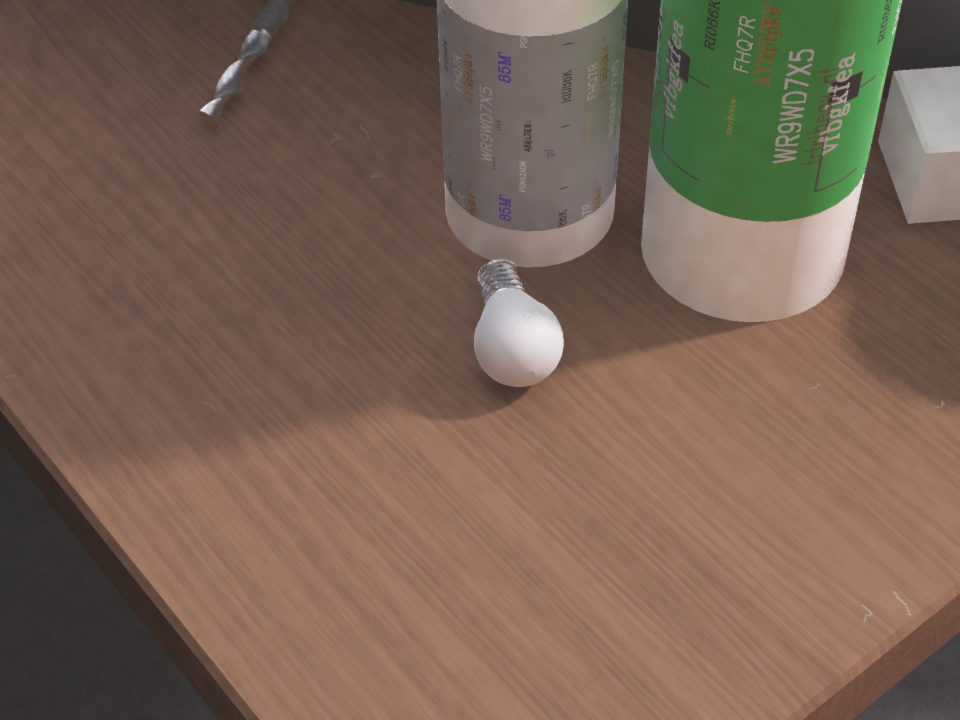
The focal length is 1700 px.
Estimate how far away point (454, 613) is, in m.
0.420
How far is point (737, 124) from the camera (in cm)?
42.8
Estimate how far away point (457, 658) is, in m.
0.411
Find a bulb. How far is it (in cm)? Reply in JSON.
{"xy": [514, 329], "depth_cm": 45.0}
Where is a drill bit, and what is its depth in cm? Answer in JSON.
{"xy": [247, 56], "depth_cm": 54.9}
